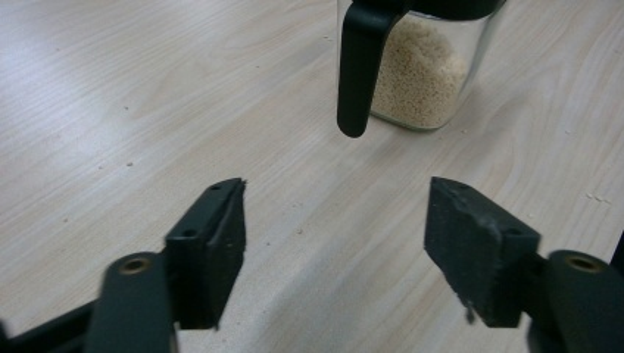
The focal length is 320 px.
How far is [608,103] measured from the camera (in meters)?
0.188

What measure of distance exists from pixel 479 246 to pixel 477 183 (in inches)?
3.87

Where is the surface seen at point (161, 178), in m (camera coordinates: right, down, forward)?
(-0.081, 0.001, 0.172)

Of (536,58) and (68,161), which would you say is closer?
(68,161)

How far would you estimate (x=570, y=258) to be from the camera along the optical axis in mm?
63

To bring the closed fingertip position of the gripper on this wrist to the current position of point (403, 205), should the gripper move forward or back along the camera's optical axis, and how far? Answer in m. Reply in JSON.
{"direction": "forward", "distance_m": 0.040}

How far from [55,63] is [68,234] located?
0.167 meters

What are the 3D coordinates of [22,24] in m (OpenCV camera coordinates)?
(-0.258, -0.136, 0.283)

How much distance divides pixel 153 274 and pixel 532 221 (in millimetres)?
155

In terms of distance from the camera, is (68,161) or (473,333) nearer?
(473,333)

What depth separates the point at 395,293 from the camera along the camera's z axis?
129mm

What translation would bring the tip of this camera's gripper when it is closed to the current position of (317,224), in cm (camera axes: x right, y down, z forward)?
(-0.7, 1.5, 3.7)

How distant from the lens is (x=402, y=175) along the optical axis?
164 millimetres

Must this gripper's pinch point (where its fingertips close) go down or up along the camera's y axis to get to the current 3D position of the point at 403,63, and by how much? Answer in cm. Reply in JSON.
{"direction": "up", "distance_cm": 6.2}

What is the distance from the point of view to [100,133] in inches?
7.69

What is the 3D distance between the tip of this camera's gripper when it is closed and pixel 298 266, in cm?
4.3

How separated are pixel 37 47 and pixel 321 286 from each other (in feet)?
0.991

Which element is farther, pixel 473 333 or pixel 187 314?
pixel 473 333

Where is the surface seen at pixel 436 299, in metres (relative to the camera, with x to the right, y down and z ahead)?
(0.050, 0.049, 0.127)

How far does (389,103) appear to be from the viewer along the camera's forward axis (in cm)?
17.5

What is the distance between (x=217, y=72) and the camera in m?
0.227

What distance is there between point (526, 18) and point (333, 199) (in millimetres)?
226

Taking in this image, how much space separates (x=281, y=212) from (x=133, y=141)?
10.5cm

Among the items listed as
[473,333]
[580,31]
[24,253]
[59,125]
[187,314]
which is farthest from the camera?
[580,31]

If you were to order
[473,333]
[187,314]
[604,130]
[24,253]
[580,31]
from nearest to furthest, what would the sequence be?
1. [187,314]
2. [473,333]
3. [24,253]
4. [604,130]
5. [580,31]

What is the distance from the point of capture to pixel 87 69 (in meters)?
0.237

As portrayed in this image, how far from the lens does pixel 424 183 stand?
161 mm
